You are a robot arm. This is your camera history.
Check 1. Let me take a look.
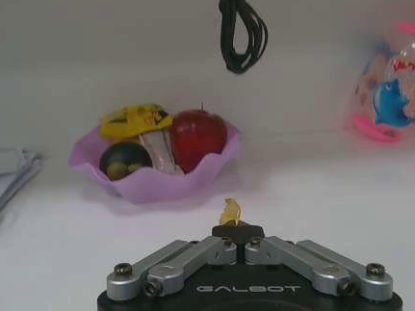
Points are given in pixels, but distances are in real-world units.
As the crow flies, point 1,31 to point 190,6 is 26 cm.
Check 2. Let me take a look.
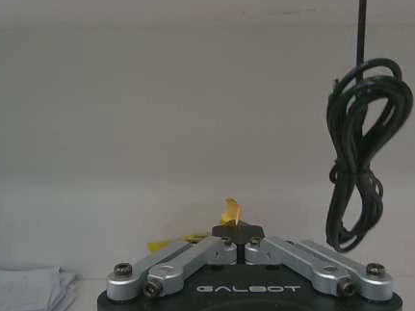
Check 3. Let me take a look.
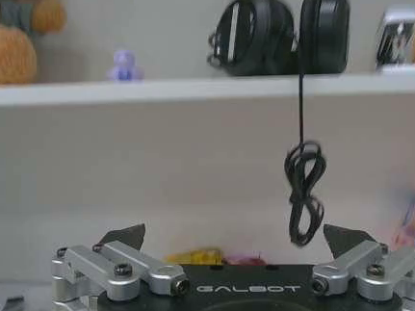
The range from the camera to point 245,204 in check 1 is 43 cm.
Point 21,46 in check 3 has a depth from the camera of 41 cm.
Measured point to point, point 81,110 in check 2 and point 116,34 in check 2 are 11 cm apart.
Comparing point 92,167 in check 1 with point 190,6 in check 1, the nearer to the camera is point 92,167 in check 1.
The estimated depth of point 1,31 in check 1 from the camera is 52 cm.
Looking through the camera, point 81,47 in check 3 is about 60 cm away.
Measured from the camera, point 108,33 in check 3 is 59 cm away.
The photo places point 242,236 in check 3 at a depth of 65 cm.
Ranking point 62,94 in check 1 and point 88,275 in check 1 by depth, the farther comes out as point 62,94 in check 1.
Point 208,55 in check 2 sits 45 cm from the camera.
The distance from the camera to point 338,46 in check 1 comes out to 57 cm.
